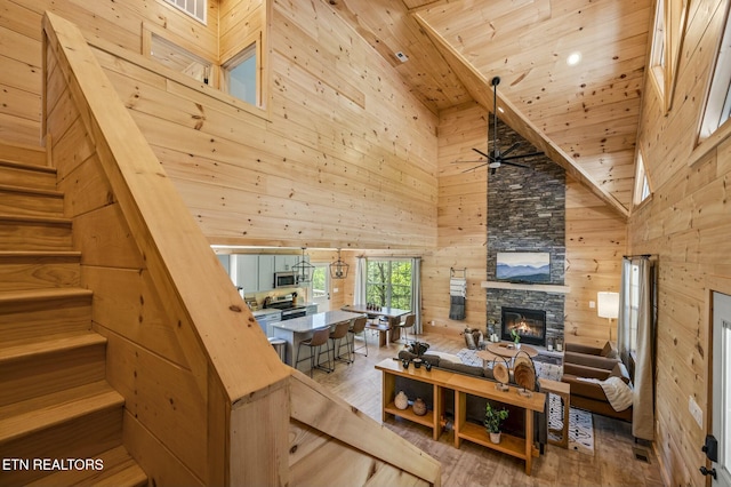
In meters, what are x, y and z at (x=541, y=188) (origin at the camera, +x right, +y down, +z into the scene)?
(4.30, -1.35, 7.49)

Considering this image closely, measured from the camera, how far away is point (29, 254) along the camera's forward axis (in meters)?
1.25

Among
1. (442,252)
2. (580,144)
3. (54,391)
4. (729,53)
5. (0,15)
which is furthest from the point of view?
(442,252)

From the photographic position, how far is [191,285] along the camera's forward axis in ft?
2.27

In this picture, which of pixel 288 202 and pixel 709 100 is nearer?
pixel 709 100

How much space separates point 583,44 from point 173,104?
16.3ft

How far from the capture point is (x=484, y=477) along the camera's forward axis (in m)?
3.36

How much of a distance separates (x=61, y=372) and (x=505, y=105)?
268 inches

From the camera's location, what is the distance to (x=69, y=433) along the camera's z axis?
93 centimetres

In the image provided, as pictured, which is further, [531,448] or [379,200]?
[379,200]

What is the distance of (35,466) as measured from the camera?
87 cm

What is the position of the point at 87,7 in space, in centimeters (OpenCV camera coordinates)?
(-284, -240, 313)

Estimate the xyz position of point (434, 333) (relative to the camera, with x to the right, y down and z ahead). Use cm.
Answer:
(200, 259, 889)

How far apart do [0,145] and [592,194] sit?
28.9 ft

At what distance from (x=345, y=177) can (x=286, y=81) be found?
156 centimetres

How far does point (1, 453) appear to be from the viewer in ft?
2.69

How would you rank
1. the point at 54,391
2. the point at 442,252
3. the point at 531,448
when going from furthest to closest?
the point at 442,252, the point at 531,448, the point at 54,391

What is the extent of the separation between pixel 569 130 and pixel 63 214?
622 cm

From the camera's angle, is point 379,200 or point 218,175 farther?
point 379,200

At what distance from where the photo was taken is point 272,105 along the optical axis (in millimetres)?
3775

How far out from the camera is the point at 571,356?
5301mm

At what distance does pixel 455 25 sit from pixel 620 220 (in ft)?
17.6

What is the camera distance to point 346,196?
490 centimetres
